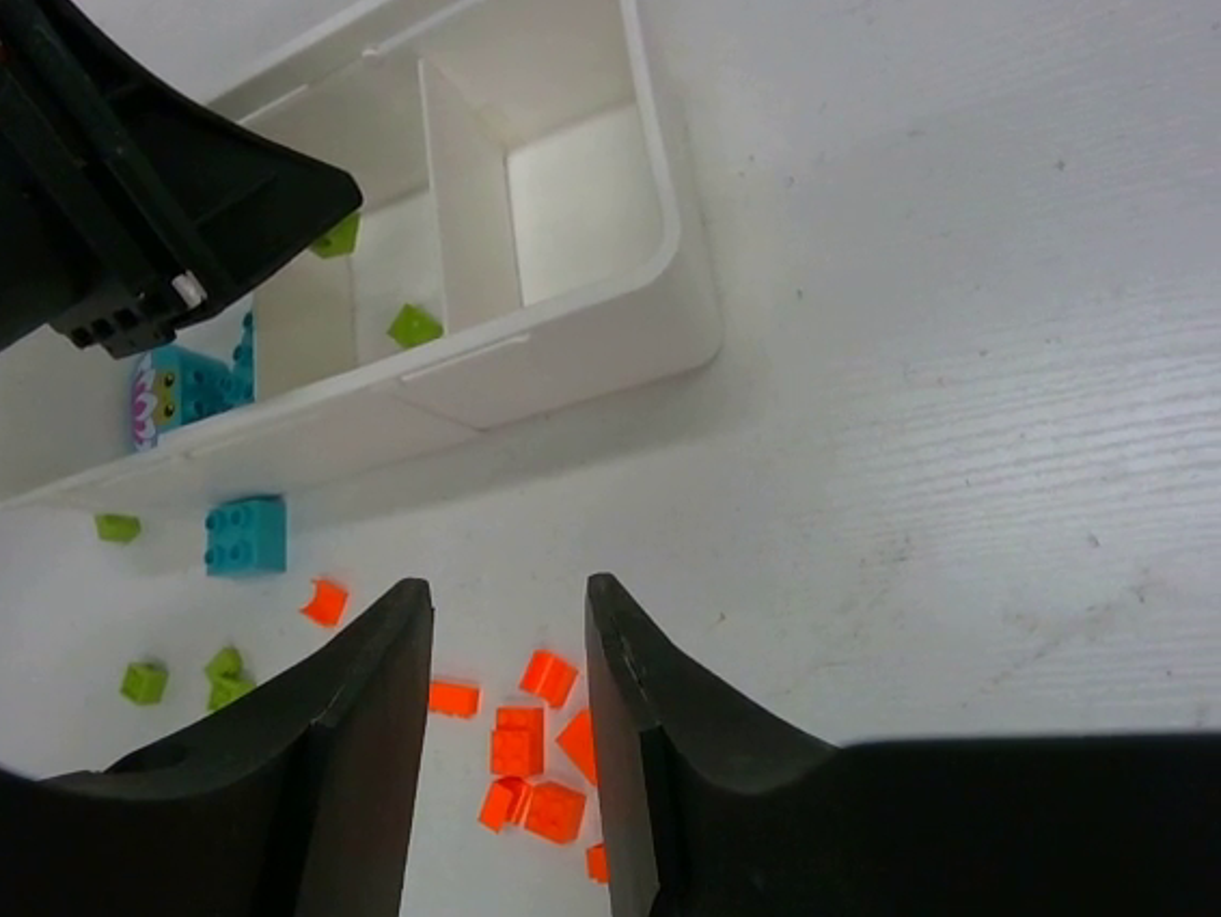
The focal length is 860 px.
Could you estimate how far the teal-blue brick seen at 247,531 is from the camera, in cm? Its depth is about 38.2 cm.
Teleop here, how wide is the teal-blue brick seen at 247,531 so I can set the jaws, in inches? That'd be about 1.4 in.
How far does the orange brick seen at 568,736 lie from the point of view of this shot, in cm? Roughly 29.9 cm.
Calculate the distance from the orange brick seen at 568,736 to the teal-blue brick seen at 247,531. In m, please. I get 0.177 m.
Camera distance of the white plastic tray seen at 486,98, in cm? Looks like 33.8 cm.
